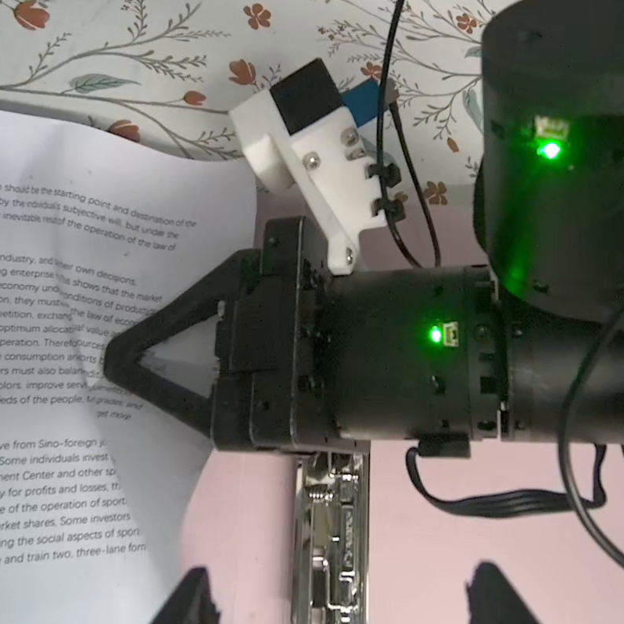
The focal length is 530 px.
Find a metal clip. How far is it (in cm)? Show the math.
Position in the image: (331, 507)
Edge pixels: (292, 571), (365, 572)
Apparent span = √((365 − 292)² + (572 − 571)²) = 73 px
Real span ≈ 3.0 cm
Distance from the camera = focal length × real span / apparent span = 530 × 3.0 / 73 = 21.8 cm
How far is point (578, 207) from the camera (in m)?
0.113
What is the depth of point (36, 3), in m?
0.267
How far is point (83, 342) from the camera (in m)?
0.227
